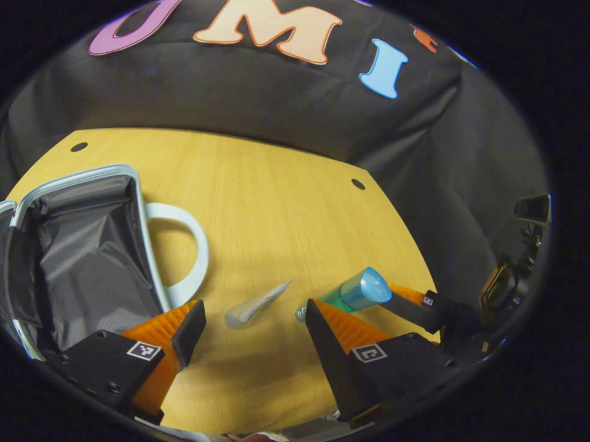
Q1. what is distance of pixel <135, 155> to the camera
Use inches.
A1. 12.1 inches

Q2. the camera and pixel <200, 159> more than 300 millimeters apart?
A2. Yes

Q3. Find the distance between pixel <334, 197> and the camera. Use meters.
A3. 0.493 meters

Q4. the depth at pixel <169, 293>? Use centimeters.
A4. 16.7 centimeters

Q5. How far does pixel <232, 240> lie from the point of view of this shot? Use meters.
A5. 0.280 meters

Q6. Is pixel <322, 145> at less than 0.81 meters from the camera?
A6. Yes

